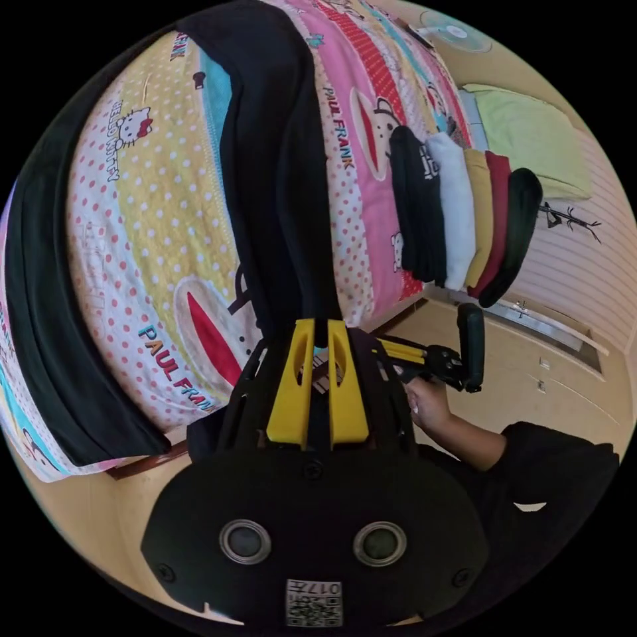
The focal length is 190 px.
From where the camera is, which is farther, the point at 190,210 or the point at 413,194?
the point at 413,194

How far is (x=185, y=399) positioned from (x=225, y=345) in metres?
0.11

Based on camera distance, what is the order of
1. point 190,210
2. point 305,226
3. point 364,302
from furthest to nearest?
1. point 364,302
2. point 305,226
3. point 190,210

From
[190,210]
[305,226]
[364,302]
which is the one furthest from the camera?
[364,302]

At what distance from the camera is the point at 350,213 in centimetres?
28.2

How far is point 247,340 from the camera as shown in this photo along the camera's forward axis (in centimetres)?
24.7

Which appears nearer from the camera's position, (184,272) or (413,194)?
(184,272)

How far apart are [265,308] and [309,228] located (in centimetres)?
12.4

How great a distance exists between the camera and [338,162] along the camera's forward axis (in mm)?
238

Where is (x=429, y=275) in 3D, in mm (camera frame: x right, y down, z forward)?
(260, -122, 397)

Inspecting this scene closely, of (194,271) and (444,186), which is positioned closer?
(194,271)

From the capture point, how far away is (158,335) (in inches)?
6.72

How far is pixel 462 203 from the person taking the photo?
279mm

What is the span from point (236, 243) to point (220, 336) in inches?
4.60

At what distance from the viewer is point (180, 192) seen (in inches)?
5.45

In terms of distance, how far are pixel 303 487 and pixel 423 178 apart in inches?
19.33

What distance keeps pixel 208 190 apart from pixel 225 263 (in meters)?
0.09

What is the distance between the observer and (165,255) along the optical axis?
154 millimetres

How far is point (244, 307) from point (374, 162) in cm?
35.5

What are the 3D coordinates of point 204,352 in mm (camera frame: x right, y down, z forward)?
(-151, 34, 214)

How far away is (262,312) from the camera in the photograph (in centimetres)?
23.6

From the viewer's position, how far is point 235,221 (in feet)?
0.61

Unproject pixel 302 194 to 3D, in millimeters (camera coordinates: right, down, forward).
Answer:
(-25, -178, 217)
